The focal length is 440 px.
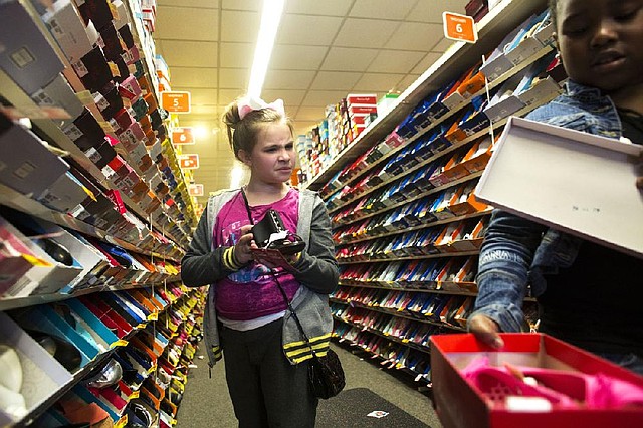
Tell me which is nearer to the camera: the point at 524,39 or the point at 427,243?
the point at 524,39

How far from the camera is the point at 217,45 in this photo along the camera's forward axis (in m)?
5.75

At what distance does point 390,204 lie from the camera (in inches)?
151

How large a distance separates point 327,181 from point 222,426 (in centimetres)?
396

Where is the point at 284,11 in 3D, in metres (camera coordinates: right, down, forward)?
(-0.42, -2.32, 5.07)

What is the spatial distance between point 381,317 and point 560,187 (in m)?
3.97

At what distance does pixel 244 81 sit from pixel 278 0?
217 centimetres

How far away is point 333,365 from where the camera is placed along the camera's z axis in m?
1.50

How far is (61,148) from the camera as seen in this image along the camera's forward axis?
1218mm

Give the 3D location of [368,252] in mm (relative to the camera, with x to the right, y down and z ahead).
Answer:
(475, 394, 4512)

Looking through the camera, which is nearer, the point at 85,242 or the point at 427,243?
the point at 85,242

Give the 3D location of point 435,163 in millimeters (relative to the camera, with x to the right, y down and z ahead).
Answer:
(809, -360, 3145)

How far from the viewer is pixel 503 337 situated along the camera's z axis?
0.68 meters

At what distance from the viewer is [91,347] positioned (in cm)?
124

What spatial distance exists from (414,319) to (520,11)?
96.0 inches

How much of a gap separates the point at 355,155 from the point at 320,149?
129cm

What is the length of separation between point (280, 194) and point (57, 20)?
91cm

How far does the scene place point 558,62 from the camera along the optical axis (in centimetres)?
182

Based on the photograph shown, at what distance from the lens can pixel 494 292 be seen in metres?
0.77

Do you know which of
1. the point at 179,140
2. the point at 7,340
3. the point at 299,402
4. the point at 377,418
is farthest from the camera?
the point at 179,140

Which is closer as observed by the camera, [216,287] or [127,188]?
[216,287]

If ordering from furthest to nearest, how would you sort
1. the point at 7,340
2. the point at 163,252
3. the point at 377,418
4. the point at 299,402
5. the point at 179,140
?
1. the point at 179,140
2. the point at 163,252
3. the point at 377,418
4. the point at 299,402
5. the point at 7,340

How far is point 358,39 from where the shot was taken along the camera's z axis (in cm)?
587
